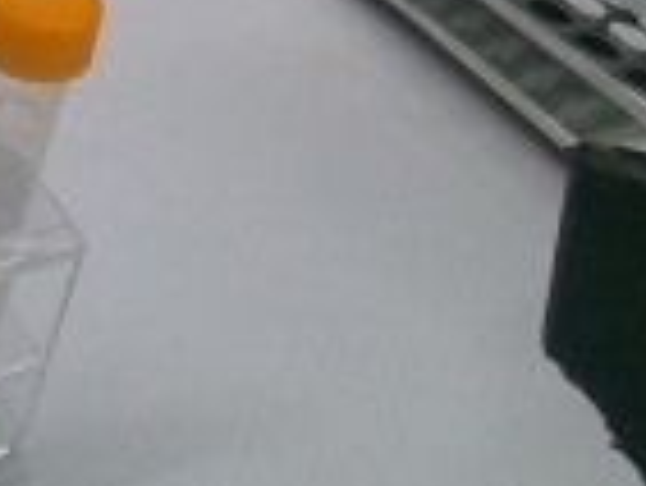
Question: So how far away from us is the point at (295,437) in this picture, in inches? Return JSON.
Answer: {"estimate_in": 10.5}

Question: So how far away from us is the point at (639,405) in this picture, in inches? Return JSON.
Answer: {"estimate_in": 3.9}

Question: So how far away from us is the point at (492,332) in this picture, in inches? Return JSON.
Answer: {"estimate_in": 12.9}

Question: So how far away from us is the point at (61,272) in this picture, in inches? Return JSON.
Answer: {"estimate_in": 7.4}

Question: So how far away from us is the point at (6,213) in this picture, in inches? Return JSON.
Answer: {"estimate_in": 7.1}

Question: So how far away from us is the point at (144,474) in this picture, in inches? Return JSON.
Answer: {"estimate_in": 9.4}

